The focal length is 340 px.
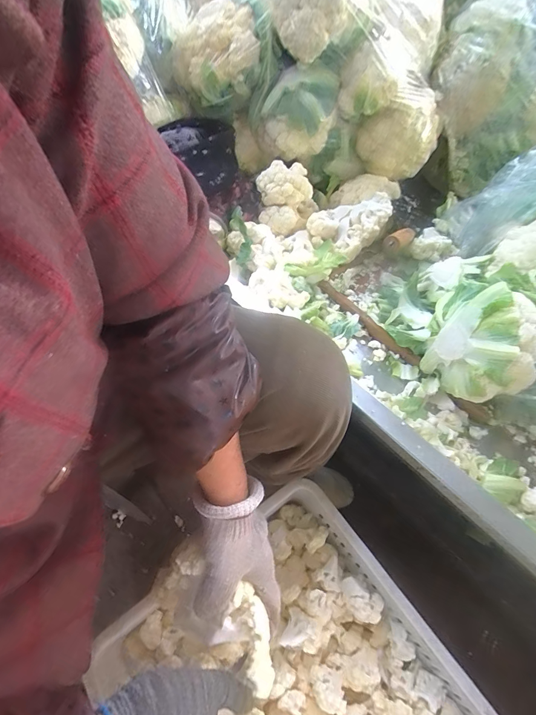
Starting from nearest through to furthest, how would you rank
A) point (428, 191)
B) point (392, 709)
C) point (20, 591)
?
point (20, 591) → point (392, 709) → point (428, 191)

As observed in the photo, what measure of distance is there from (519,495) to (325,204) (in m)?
0.57

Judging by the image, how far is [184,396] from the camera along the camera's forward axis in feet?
0.94

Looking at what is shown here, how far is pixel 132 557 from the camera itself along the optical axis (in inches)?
25.97

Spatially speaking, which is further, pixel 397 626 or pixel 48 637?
pixel 397 626

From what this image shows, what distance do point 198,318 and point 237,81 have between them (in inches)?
19.56

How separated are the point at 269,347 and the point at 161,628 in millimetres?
415

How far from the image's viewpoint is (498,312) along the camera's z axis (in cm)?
41.0

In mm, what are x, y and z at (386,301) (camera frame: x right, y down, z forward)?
(202, -96, 588)

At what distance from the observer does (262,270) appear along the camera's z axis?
0.59m

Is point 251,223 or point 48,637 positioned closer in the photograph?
point 48,637

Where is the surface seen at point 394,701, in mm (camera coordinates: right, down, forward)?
(158, 430, 433)

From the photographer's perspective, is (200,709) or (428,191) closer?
(200,709)

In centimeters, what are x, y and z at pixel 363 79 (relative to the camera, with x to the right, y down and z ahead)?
(13.8, -40.4, 49.8)

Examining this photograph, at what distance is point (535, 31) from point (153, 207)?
1.370ft

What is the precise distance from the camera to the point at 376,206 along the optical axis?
1.920 ft

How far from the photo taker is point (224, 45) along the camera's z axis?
0.53 meters

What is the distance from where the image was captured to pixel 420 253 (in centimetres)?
61.0

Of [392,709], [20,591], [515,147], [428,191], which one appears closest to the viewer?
[20,591]

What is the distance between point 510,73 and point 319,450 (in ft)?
1.71

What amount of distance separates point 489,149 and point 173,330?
61.8 cm

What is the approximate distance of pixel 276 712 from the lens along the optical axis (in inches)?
15.91

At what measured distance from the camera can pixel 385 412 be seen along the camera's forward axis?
44.3 centimetres
